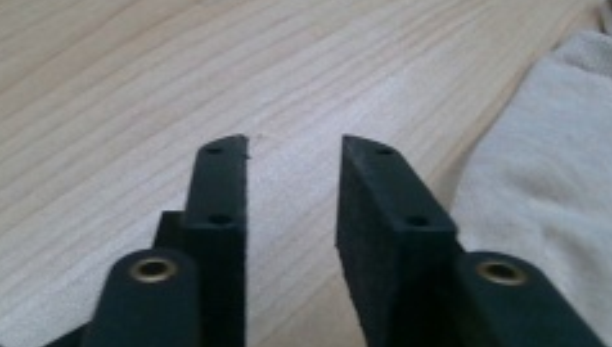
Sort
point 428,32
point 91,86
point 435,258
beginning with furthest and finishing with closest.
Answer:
point 428,32 > point 91,86 > point 435,258

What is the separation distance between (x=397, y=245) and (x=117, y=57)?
0.13 meters

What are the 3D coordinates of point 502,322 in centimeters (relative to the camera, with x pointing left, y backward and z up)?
(-2.1, -6.4, -1.6)

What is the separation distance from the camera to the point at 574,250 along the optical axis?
6.18 inches

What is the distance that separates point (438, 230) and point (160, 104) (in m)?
0.11

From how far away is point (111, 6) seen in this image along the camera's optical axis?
0.19 meters

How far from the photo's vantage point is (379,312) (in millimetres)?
84

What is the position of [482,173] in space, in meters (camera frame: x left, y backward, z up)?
(-0.047, -0.160, 0.000)

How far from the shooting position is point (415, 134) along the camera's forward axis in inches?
6.78

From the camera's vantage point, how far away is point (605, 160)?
16.9 centimetres

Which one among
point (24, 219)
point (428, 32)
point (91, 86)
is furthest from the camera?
point (428, 32)

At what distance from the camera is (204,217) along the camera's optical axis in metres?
0.08

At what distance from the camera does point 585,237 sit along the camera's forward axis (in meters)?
0.16

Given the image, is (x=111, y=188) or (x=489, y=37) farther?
(x=489, y=37)

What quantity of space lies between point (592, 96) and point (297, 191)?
97mm

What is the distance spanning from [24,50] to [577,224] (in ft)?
0.57

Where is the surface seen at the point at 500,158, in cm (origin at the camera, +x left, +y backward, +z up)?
(-5.4, -16.5, 0.5)

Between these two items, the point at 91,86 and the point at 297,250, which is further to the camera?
the point at 91,86

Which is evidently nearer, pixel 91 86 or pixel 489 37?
pixel 91 86

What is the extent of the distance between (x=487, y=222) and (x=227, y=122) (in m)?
0.08

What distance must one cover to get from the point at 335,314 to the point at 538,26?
12.9cm

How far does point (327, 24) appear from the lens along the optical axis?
0.19 metres

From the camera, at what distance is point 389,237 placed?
7.9 cm
